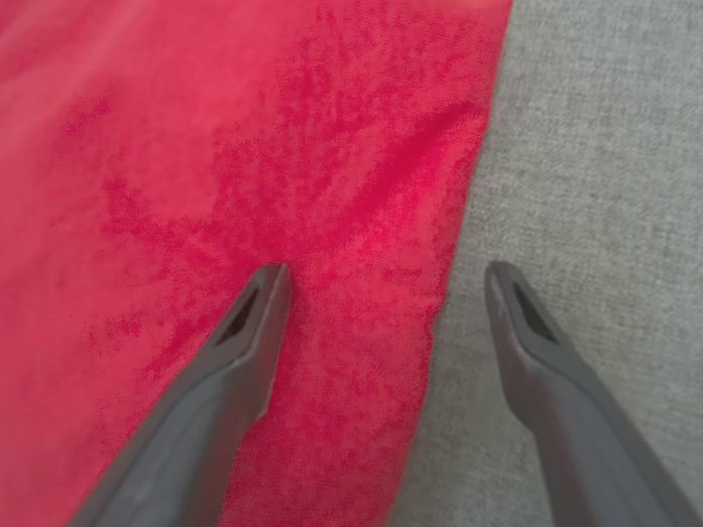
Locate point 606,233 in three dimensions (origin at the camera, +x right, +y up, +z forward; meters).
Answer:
(0.051, 0.006, 0.095)

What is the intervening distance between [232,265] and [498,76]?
0.073m

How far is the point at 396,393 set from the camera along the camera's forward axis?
104 mm

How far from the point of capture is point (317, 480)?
0.340 ft

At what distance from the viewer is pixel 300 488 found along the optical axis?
0.104 m

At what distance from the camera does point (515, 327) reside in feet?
0.267

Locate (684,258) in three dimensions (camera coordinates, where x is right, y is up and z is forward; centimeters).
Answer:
(6.4, 0.1, 9.0)

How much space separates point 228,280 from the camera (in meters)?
0.110

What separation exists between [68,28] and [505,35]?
0.109 metres

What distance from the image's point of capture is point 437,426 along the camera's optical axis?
0.338 ft

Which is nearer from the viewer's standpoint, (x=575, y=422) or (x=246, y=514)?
(x=575, y=422)

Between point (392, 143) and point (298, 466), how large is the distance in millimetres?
69

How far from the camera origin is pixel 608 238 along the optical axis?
0.095 meters

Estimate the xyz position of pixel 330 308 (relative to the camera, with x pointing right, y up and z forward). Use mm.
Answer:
(-4, -9, 107)

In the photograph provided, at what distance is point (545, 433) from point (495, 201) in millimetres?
50

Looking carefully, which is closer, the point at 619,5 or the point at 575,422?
the point at 575,422

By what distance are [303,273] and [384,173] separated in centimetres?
2.8

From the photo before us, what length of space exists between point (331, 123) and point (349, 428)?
2.49 inches

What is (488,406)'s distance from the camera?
9.9 centimetres

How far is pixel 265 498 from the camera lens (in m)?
0.104

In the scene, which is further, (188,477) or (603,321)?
(603,321)
